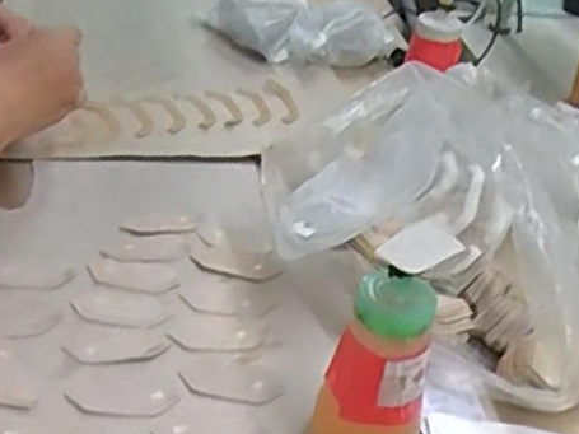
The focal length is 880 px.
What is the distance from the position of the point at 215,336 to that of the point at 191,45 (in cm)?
46.7

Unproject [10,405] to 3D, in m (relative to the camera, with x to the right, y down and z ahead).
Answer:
(-0.176, 0.119, 0.555)

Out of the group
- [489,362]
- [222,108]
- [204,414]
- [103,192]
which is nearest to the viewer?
[204,414]

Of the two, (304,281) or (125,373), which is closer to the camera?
(125,373)

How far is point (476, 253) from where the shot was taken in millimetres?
702

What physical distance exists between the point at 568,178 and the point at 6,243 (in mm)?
424

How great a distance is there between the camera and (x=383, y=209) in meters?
0.60

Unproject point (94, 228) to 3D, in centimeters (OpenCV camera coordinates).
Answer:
(-15.6, 0.9, 70.6)

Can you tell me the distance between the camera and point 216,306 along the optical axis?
0.65 meters

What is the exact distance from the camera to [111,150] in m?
0.79

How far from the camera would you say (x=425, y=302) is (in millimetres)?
492

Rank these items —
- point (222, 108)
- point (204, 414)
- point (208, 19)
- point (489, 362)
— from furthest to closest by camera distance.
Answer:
point (208, 19), point (222, 108), point (489, 362), point (204, 414)

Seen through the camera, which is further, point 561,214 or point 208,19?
point 208,19

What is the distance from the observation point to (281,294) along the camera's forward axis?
26.07 inches

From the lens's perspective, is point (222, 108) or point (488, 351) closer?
point (488, 351)

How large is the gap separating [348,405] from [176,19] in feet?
2.05

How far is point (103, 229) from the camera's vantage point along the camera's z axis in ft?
2.32

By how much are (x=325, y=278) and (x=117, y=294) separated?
6.04 inches

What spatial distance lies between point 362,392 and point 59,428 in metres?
0.19

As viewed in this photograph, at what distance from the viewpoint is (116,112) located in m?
0.87

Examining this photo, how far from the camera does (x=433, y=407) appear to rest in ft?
1.96

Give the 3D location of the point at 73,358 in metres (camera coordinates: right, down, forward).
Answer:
(-0.146, 0.095, 0.594)

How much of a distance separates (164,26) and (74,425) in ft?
1.88
